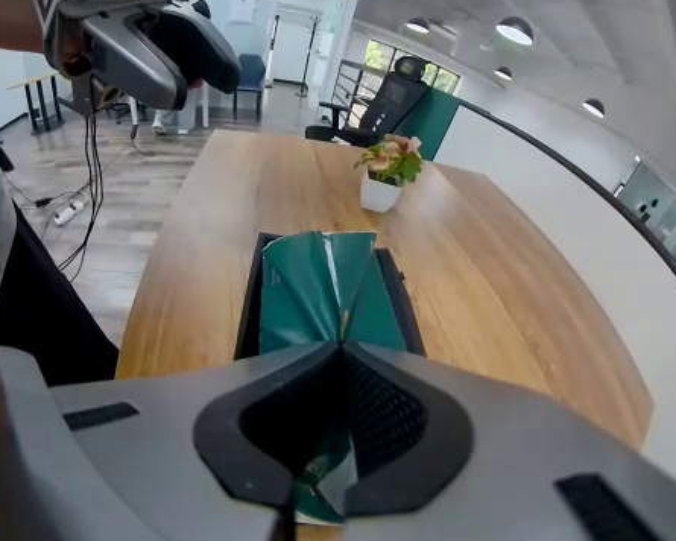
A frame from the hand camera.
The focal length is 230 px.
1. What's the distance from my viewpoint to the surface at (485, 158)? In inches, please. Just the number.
31.6
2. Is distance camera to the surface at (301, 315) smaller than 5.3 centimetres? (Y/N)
N
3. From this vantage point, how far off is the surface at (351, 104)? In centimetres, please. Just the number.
253.2
